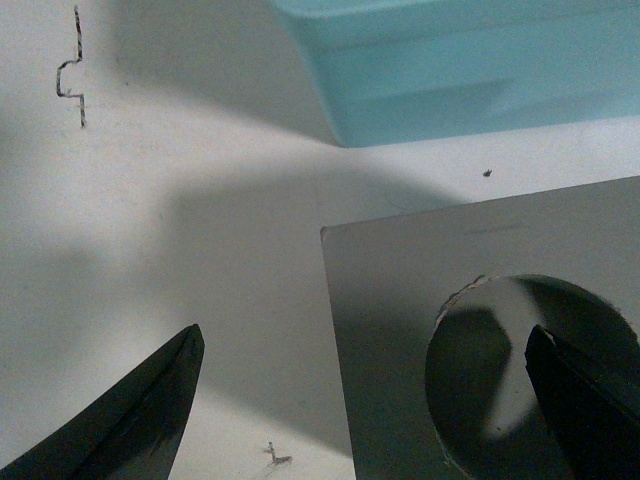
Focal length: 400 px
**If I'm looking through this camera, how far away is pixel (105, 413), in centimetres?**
About 6.9 cm.

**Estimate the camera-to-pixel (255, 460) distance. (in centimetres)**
About 17.3 cm.

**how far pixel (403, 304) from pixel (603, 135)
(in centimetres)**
About 14.8 cm.

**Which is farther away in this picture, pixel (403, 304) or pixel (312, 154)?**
Pixel (312, 154).

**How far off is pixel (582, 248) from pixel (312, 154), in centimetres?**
About 12.6 cm.

